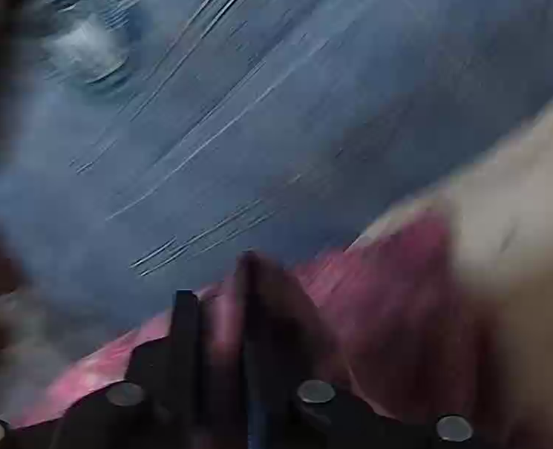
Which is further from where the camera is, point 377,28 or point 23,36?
point 23,36

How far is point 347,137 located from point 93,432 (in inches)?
12.27

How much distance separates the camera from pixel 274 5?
302mm

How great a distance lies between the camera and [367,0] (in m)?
0.275

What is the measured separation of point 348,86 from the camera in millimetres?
321

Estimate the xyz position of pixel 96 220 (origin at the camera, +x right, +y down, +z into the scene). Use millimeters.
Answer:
(-222, -2, 535)

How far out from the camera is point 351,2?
280 mm

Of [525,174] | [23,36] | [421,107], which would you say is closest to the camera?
[525,174]

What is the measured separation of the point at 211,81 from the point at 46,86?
0.206 metres

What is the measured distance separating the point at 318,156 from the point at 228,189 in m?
0.101

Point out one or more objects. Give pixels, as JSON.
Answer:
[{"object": "garment", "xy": [387, 308]}]

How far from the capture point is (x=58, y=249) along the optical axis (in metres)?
0.610

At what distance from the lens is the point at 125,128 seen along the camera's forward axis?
0.428 metres

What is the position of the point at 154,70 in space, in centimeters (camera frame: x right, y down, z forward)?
(-10.6, -13.5, 37.4)

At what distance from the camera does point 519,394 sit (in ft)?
0.680

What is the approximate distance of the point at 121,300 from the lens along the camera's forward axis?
24.12 inches

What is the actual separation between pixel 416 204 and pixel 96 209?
1.217ft

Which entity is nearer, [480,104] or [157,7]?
[480,104]
